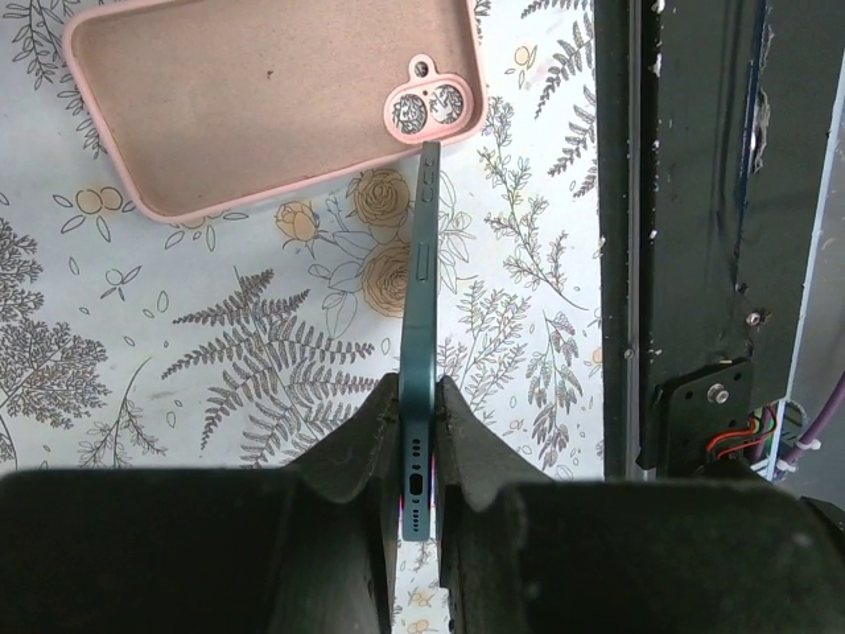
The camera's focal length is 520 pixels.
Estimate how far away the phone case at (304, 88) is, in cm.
20.4
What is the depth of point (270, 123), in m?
0.207
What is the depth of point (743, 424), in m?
0.371
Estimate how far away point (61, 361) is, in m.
0.221
